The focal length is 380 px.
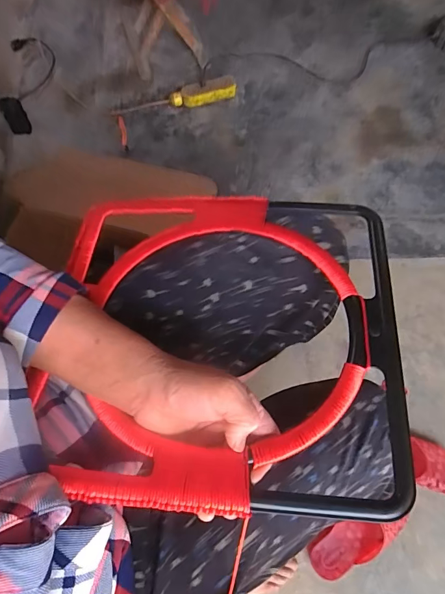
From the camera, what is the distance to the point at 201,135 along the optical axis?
1.216 m

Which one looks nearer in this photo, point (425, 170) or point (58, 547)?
point (58, 547)

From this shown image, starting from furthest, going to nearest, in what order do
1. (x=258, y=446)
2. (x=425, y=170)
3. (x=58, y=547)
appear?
(x=425, y=170), (x=258, y=446), (x=58, y=547)

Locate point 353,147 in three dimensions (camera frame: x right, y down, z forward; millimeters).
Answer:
(380, -412, 1212)

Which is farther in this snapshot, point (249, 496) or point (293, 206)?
point (293, 206)

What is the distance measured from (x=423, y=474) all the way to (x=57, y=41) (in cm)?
155.0

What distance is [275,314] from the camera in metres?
0.426

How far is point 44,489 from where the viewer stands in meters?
0.212

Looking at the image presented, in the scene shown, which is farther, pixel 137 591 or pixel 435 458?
pixel 435 458

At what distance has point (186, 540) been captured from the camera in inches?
11.48

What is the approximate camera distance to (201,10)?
1280 millimetres

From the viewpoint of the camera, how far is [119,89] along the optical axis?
1.325 meters

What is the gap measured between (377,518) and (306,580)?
0.494 meters

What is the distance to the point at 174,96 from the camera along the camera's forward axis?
1237 millimetres

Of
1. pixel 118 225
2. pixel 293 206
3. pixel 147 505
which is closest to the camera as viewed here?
pixel 147 505

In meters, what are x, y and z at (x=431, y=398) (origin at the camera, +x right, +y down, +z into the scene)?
(0.444, 0.222, 0.786)

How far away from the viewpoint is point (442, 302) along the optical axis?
35.05 inches

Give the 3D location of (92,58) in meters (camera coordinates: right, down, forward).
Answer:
(-0.407, -0.717, 1.355)

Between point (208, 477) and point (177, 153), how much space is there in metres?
1.085

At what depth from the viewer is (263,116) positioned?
4.127ft

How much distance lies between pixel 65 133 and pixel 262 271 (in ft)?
3.261

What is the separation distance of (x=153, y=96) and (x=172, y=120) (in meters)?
0.120

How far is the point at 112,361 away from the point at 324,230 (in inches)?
10.72
